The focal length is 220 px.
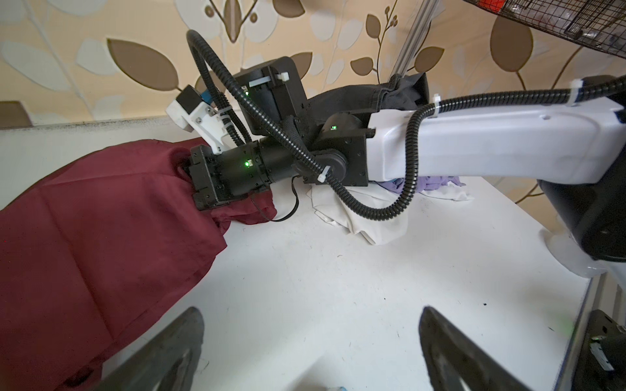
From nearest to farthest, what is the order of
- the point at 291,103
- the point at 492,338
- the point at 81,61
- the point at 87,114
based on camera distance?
the point at 291,103, the point at 492,338, the point at 81,61, the point at 87,114

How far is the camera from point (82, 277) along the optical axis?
0.184 metres

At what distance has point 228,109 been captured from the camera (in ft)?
0.826

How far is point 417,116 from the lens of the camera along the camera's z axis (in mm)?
191

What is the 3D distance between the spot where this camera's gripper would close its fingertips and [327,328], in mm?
215

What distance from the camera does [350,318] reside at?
29.2 centimetres

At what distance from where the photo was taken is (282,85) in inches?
8.93

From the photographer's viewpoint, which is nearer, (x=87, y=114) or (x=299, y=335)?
(x=299, y=335)

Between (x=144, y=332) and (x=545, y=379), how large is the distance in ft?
1.692

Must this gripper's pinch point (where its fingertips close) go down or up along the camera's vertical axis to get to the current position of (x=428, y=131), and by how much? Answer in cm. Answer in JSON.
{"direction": "up", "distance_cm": 10.2}

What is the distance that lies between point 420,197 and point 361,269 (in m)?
0.256

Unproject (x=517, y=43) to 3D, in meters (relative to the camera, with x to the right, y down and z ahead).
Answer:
(0.546, -0.378, 0.581)

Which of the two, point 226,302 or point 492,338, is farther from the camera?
point 492,338

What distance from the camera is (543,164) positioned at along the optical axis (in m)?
0.166

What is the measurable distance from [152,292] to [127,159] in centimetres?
12.5

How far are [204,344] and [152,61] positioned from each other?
1.552ft

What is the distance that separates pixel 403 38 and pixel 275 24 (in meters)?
0.491

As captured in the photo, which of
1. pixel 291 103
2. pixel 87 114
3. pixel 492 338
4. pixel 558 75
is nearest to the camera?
pixel 291 103

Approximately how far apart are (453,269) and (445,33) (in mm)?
715

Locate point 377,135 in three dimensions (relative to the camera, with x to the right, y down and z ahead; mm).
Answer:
(61, -51, 203)

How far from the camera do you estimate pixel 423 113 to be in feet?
0.628

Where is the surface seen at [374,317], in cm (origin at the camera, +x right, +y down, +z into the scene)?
(8.6, 15.9, 30.0)

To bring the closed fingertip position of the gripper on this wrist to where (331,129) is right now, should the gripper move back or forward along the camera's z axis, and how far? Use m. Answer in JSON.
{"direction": "forward", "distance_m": 0.137}

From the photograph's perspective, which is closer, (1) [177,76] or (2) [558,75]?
(1) [177,76]

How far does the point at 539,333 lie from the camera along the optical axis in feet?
1.138

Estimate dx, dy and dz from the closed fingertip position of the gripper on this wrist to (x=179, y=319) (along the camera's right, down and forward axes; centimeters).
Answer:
(-4.9, -0.7, -1.3)

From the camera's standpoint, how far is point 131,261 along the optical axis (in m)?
0.205
